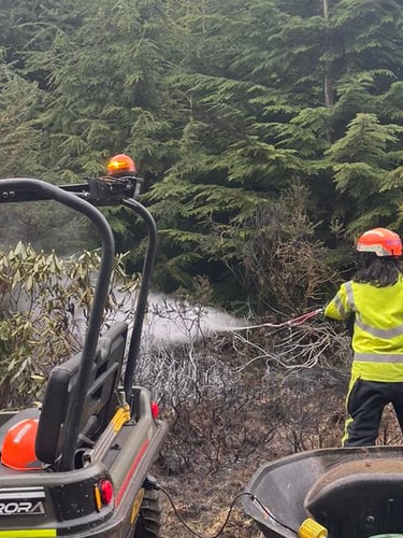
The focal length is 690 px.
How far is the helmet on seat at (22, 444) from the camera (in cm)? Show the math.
Edges: (24, 419), (24, 470)
Physical size ≈ 23.0 cm
Size in the image = 470 - 419 = 51 px
Distance = focal length · physical size / size in the image = 690 · 23.0 / 51 = 311.2 cm
